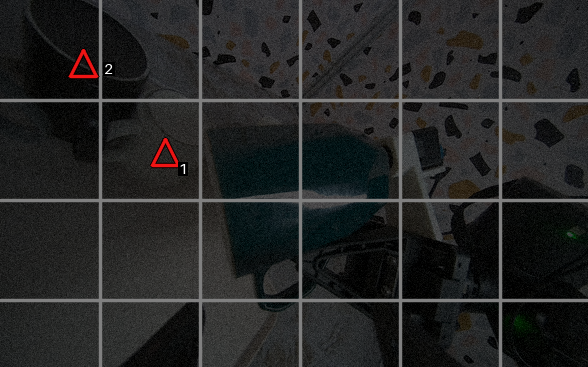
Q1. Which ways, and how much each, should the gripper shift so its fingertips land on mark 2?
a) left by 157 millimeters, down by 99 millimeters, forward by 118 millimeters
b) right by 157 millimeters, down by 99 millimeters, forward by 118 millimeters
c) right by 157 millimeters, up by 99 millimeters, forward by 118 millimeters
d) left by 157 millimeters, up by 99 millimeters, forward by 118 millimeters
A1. d) left by 157 millimeters, up by 99 millimeters, forward by 118 millimeters

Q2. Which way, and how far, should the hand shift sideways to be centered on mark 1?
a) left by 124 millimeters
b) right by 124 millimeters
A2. a) left by 124 millimeters

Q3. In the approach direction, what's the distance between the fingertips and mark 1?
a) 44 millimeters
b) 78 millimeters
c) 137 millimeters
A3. c) 137 millimeters

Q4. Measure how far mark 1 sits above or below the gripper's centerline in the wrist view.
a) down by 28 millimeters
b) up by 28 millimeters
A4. b) up by 28 millimeters

